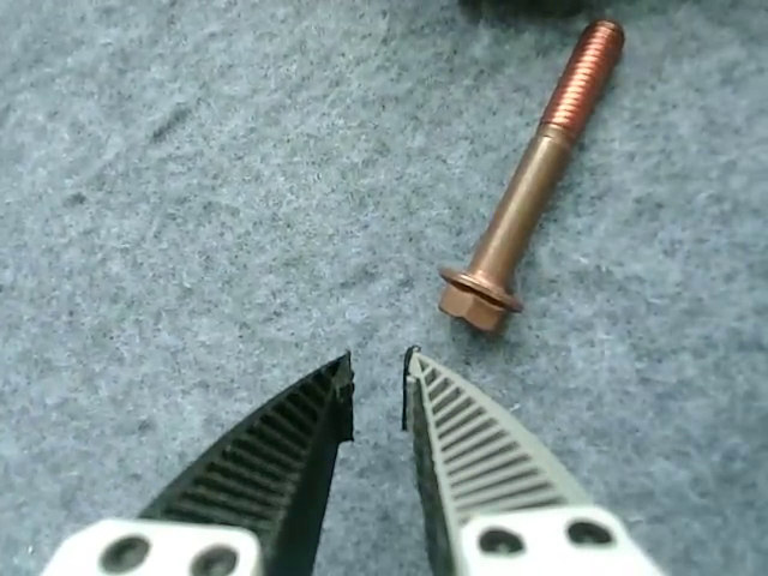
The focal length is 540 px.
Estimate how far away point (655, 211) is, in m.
0.12
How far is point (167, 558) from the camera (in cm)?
7.0
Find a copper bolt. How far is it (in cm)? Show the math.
Position in the image: (522, 204)
Opposite edges: (463, 318), (619, 57)
Span in the image = sqrt((619 - 463)^2 + (318 - 57)^2) = 304 px
True span ≈ 7.0 cm
Distance = focal length * true span / span in the image = 540 * 7.0 / 304 = 12.4 cm
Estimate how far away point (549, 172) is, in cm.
12.1
